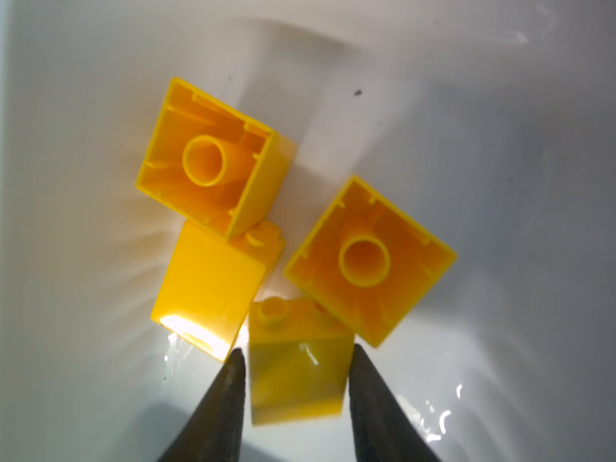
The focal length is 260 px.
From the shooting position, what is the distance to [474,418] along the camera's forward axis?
11.3cm

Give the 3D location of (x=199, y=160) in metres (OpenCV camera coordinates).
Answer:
(-0.031, -0.019, 0.071)

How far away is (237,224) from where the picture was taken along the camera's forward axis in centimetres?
7.6

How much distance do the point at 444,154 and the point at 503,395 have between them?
86 mm

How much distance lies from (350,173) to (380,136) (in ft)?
0.054

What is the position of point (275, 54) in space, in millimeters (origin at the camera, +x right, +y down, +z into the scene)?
(-12, -61, 91)

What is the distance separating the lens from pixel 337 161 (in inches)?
4.00

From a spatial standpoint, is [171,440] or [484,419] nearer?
[484,419]

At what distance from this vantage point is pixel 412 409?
0.123 meters

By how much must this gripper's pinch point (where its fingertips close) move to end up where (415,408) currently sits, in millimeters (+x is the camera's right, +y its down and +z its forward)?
(54, 29, 26)

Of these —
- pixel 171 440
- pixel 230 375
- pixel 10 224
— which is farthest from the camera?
pixel 171 440

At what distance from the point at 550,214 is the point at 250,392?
0.382ft

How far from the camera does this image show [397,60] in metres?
0.089

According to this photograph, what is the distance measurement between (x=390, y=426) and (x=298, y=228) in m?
0.067

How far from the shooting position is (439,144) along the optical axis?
0.320 ft

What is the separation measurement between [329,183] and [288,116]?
0.029m

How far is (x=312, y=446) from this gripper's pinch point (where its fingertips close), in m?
0.067

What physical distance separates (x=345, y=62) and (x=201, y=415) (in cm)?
11.0

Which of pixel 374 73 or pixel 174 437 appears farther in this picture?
pixel 174 437

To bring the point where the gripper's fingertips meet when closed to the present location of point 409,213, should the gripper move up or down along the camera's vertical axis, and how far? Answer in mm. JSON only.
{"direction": "up", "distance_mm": 51}

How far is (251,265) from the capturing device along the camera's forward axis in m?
0.085

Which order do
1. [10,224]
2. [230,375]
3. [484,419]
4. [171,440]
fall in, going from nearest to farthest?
[10,224]
[230,375]
[484,419]
[171,440]

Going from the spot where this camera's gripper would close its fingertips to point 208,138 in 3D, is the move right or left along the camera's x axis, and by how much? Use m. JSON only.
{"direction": "left", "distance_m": 0.020}

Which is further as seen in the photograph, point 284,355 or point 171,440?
point 171,440

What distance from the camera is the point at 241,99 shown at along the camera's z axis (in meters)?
0.097

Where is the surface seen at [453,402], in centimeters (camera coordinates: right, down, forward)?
(6.1, 6.8, 11.9)

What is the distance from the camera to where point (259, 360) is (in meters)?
0.081
